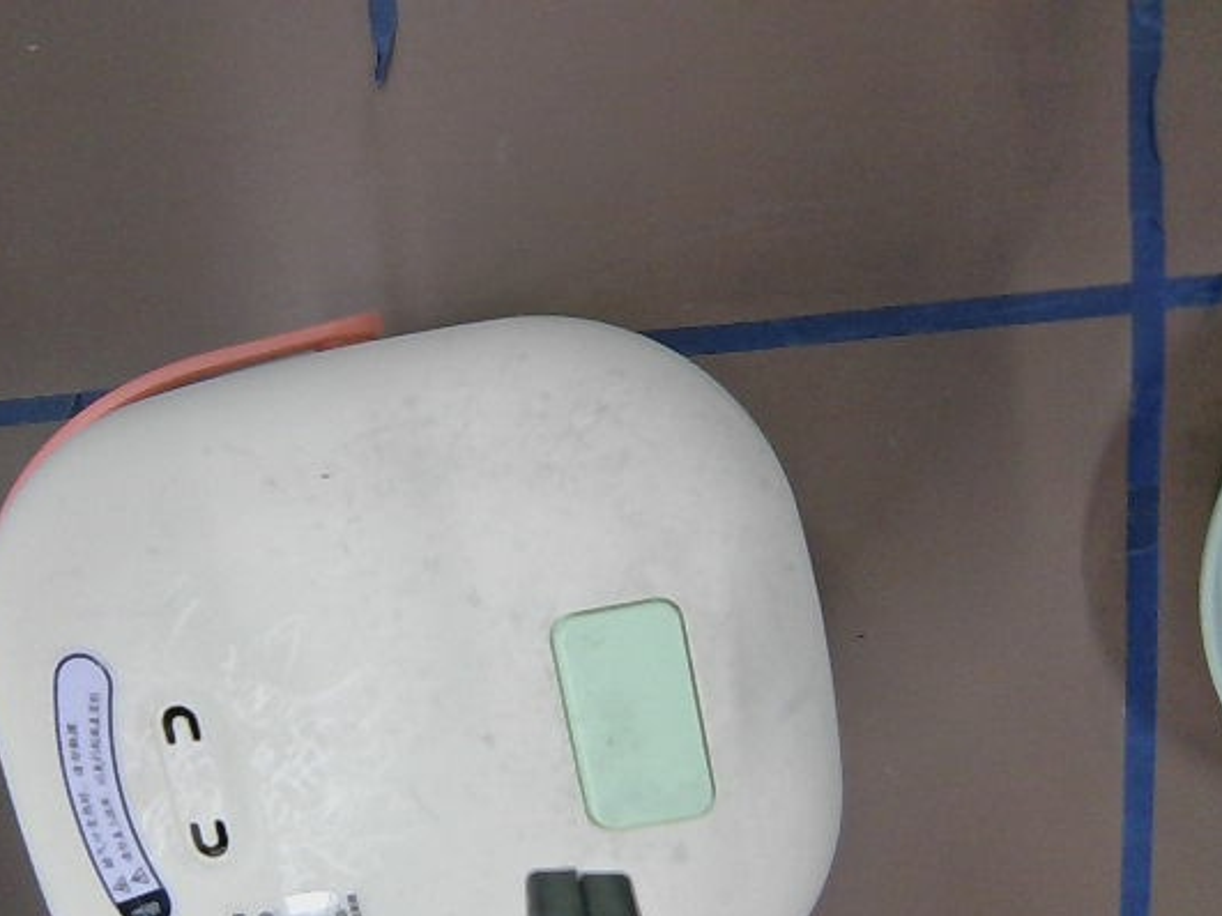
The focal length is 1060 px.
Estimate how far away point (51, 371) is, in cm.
41.0
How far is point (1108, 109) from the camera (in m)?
0.335
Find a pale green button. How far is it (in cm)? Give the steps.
Location: (624, 668)
Opposite edges: (613, 608), (653, 823)
Size in pixels = sqrt((653 - 613)^2 + (823 - 608)^2) = 219 px
Physical size: about 4.4 cm
Distance = focal length * physical size / size in pixels = 1060 * 4.4 / 219 = 21.3 cm
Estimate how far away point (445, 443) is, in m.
0.203
